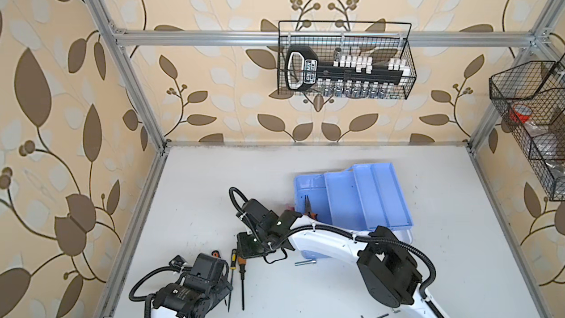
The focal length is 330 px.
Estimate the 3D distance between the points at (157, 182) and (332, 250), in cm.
75.5
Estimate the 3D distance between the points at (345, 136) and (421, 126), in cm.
27.6
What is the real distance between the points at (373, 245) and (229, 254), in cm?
47.9
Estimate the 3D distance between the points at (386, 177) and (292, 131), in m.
0.414
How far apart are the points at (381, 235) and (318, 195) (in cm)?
48.6
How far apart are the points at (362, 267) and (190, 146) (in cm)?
88.6
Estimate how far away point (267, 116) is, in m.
1.165
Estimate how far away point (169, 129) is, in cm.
123.0
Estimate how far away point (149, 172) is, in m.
1.214
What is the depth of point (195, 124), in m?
1.198
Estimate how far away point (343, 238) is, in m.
0.622
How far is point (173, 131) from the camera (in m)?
1.234
